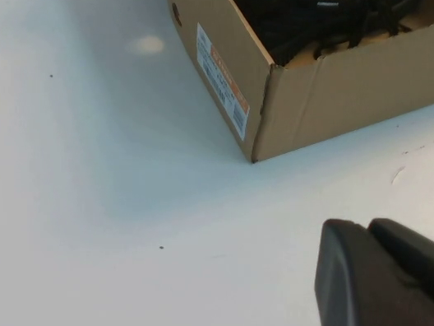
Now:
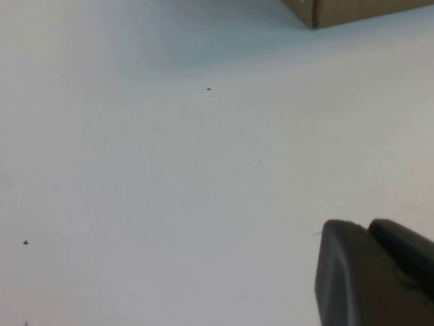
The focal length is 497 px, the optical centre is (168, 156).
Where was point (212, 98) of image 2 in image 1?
[164, 259]
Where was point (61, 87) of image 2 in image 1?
[23, 244]
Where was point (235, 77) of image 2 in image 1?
[184, 231]
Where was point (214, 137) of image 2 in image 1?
[168, 313]
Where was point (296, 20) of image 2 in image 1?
[237, 149]
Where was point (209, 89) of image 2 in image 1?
[161, 246]
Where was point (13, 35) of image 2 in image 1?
out of view
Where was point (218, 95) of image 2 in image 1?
[169, 255]
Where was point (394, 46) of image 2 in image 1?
[320, 190]
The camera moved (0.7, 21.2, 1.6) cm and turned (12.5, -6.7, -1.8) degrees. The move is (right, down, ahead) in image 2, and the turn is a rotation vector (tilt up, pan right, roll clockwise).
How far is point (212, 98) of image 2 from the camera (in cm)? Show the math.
Match in image 1: (164, 259)
Lens distortion: small
Without the rotation = (164, 259) rotated by (-12.5, 6.7, 1.8) degrees = (219, 381)
Shift in y = 381 − 98 = 283 px
Pixels from centre = 381 − 156 = 225 px
Depth = (focal length × move down − pixels from centre × move ahead) / shift = (497 × 21.2 − 225 × 1.6) / 283 = (10536.4 − 360) / 283 = 10176.4 / 283 = 36.0 cm
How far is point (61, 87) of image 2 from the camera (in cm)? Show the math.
Match in image 1: (23, 244)
Lens distortion: small
Without the rotation = (23, 244) rotated by (-12.5, 6.7, 1.8) degrees = (73, 354)
Shift in y = 354 − 87 = 267 px
Pixels from centre = 354 − 156 = 198 px
Depth = (focal length × move down − pixels from centre × move ahead) / shift = (497 × 21.2 − 198 × 1.6) / 267 = (10536.4 − 316.8) / 267 = 10219.6 / 267 = 38.3 cm
